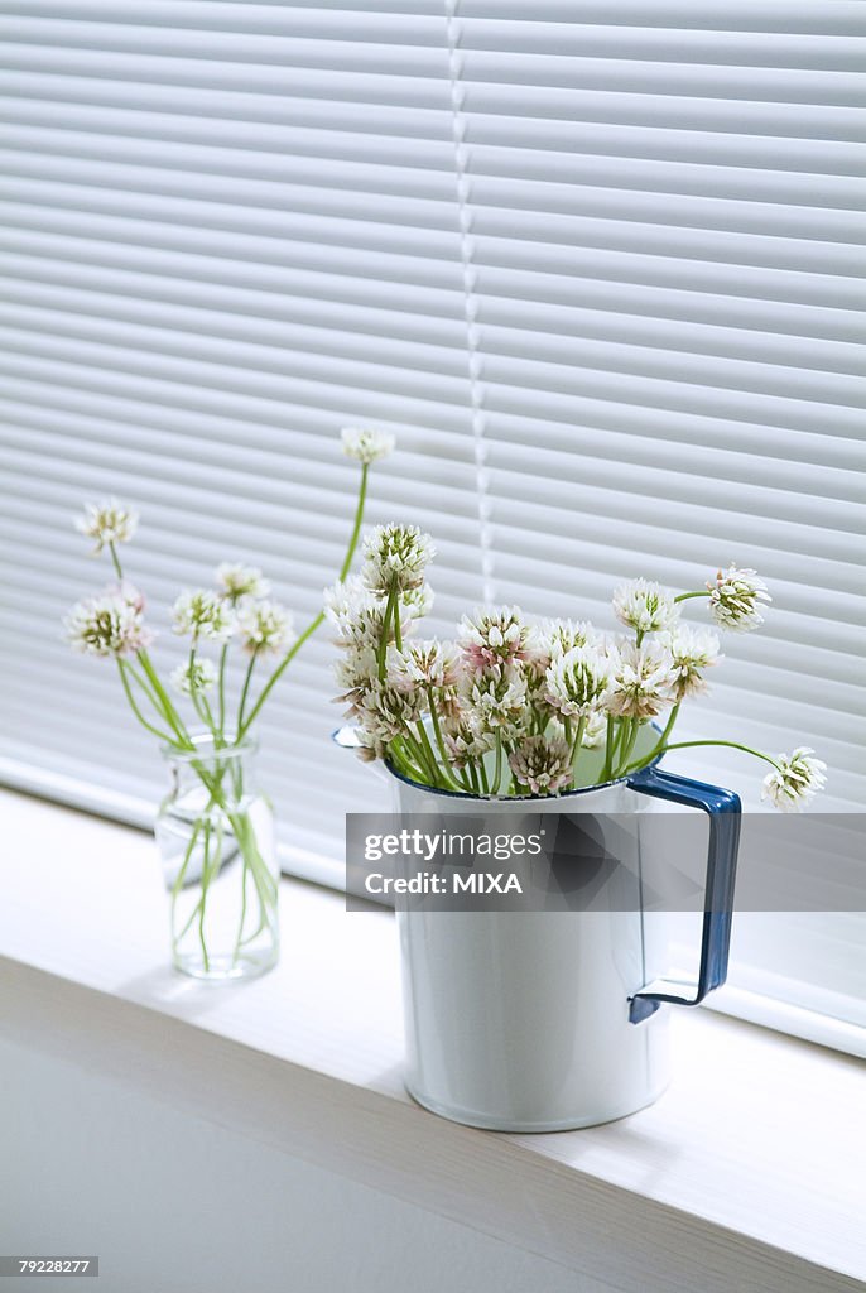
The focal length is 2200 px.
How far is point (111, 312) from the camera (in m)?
0.88
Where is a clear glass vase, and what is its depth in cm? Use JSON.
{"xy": [220, 863], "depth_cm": 84.7}
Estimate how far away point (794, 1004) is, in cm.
80.6
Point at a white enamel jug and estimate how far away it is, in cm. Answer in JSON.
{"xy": [553, 977], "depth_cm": 71.1}
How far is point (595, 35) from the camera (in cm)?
73.1
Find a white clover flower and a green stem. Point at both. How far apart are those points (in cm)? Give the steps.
White clover flower: at (107, 625), depth ≈ 80.2 cm
Green stem: at (320, 615), depth ≈ 85.0 cm
Gap in the image plane ≈ 7.5 cm
Depth gap = 85.0 − 80.2 = 4.8 cm
Distance = √(gap in the image plane² + depth gap²) = √(7.5² + 4.8²) = 8.9 cm
